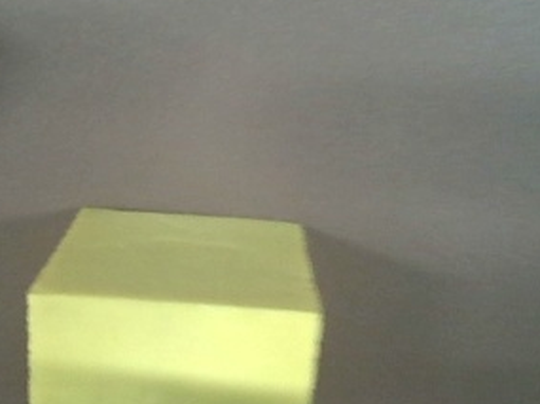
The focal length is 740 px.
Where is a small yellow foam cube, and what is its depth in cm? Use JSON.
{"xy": [173, 367], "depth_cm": 15.6}
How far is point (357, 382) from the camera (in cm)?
22.6
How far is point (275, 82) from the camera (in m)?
0.199
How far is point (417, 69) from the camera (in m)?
0.195
